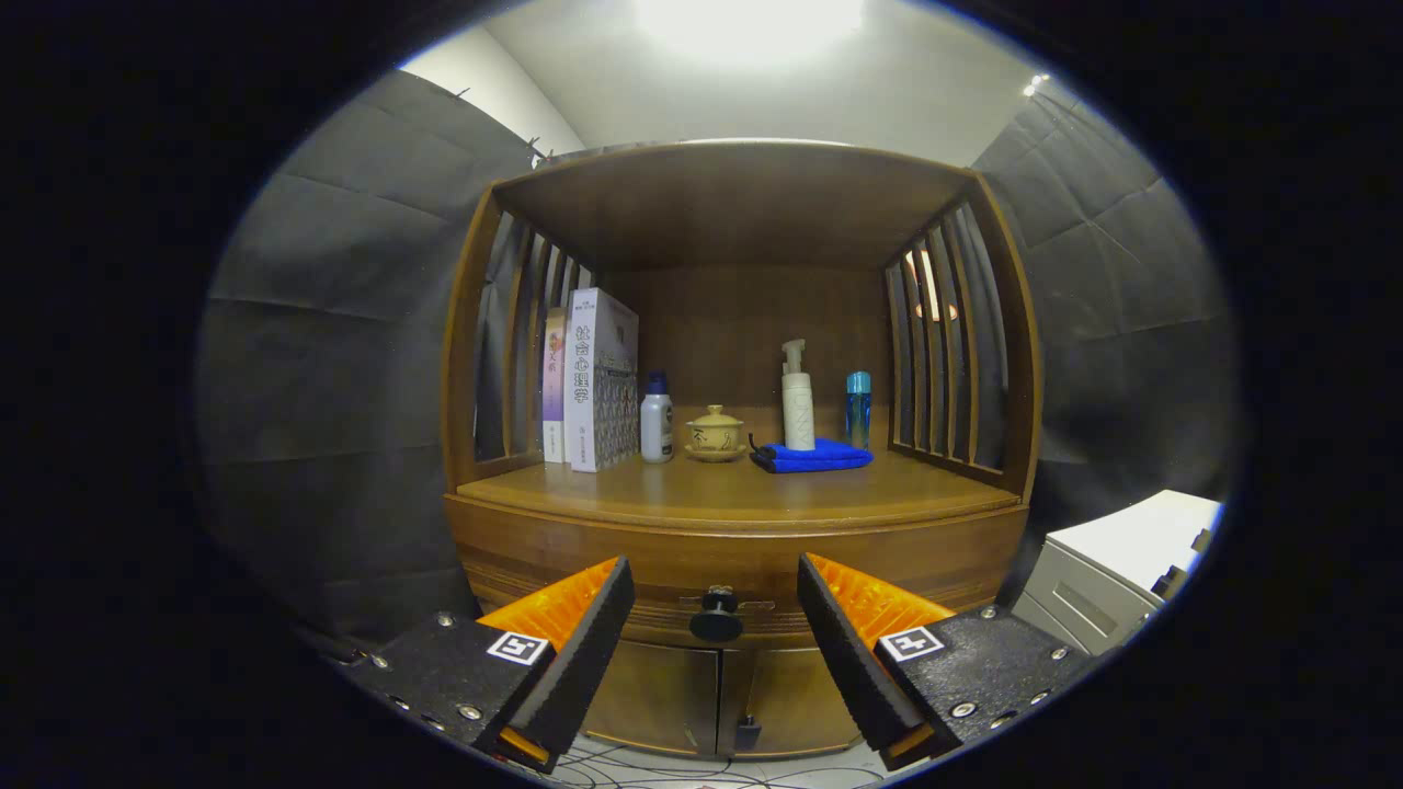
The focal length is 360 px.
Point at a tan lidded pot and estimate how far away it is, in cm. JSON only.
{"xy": [715, 433], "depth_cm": 46.9}
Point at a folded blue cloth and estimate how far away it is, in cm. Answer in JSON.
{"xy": [813, 456], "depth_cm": 41.7}
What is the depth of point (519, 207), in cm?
33.0
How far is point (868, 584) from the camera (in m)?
0.108
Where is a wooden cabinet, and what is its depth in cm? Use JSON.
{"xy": [570, 537], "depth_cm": 25.3}
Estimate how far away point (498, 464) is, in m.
0.349
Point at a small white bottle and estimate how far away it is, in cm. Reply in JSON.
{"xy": [658, 420], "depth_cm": 46.4}
